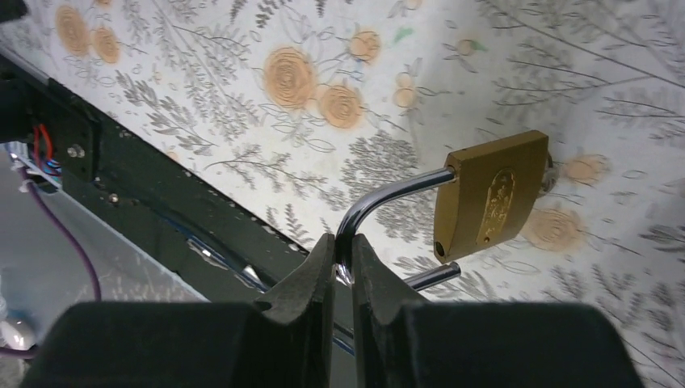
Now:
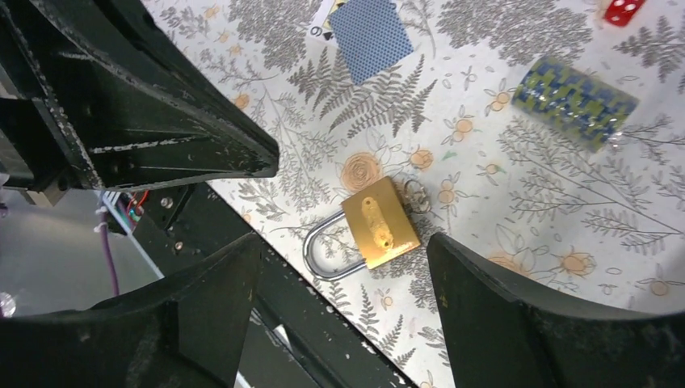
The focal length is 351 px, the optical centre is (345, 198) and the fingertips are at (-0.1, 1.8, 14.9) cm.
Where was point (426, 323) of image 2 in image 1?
[403, 254]
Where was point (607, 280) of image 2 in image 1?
[623, 186]
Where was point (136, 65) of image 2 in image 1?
out of view
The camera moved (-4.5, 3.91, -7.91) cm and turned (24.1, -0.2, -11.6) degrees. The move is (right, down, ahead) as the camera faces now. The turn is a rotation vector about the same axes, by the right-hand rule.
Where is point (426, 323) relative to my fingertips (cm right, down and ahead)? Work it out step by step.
Match in image 1: (403, 254)
Lens distortion: small
Corrected for the turn = (403, 254) rotated by (-24.1, 0.2, 11.6) degrees = (383, 440)
Disparity in y = 440 - 323 = 117 px
Pixels from centre = 440 - 198 = 242 px
Depth = (focal length * move down - pixels from centre * move ahead) / disparity = (351 * 3.91 - 242 * (-7.91)) / 117 = (1372.41 - (-1914.22)) / 117 = 3286.63 / 117 = 28.1 cm
Right of the camera = (x - centre x) * depth / focal length = (426 - 345) * 28.1 / 351 = 6.5 cm
Down from the camera = (y - centre y) * depth / focal length = (323 - 198) * 28.1 / 351 = 10.0 cm
Offset = (right, down, depth) - fingertips = (6.5, 10.0, 28.1) - (-0.1, 1.8, 14.9) = (6.6, 8.2, 13.2) cm
Would closing now pinch that exact spot? no
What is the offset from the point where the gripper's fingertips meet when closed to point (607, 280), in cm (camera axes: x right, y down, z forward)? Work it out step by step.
Match in image 1: (623, 186)
Lens distortion: small
Corrected for the turn = (623, 186) rotated by (-24.1, 0.2, 11.6) degrees = (638, 406)
Disparity in y = 406 - 280 = 126 px
Pixels from centre = 406 - 198 = 208 px
Depth = (focal length * move down - pixels from centre * move ahead) / disparity = (351 * 3.91 - 208 * (-7.91)) / 126 = (1372.41 - (-1645.28)) / 126 = 3017.69 / 126 = 23.9 cm
Right of the camera ~ 18.0 cm
Down from the camera ~ 5.7 cm
Offset = (right, down, depth) - fingertips = (18.0, 5.7, 23.9) - (-0.1, 1.8, 14.9) = (18.1, 3.9, 9.0) cm
Would closing now pinch that exact spot? no
